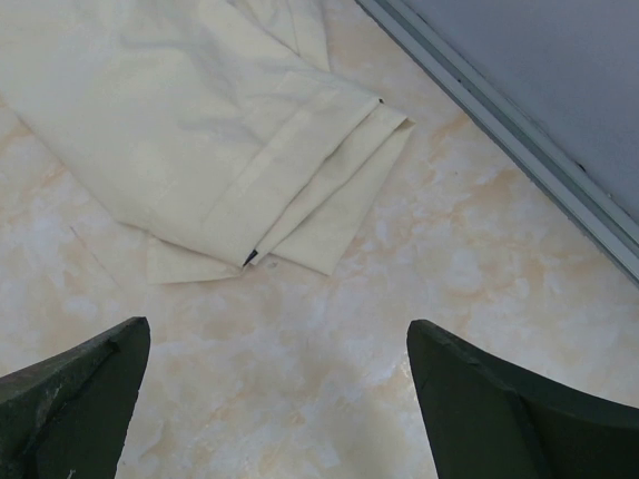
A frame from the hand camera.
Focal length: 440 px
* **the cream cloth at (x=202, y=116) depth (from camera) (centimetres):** 27.8
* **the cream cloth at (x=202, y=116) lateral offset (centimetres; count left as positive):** 5.1
